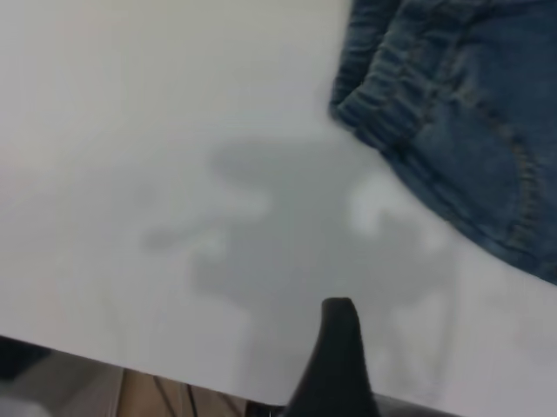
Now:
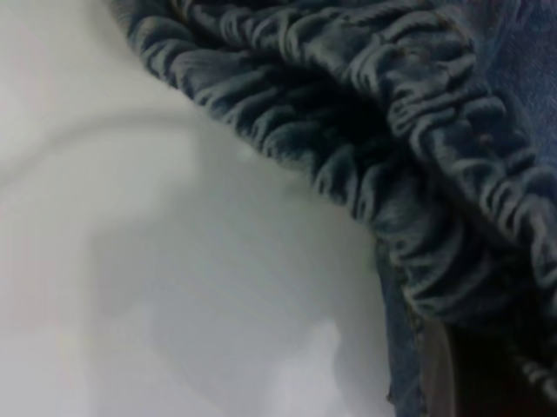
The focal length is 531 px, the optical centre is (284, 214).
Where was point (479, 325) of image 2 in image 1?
on the gripper
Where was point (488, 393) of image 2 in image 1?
on the gripper
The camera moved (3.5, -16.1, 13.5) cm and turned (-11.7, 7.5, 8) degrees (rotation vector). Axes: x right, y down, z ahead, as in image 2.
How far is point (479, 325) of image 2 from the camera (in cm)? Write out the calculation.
Same point in image 1: it moves with the camera, so can't triangulate
Depth by eye ≈ 10.7 cm
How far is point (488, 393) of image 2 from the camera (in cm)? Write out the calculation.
Same point in image 1: it moves with the camera, so can't triangulate
Depth by eye ≈ 8.5 cm
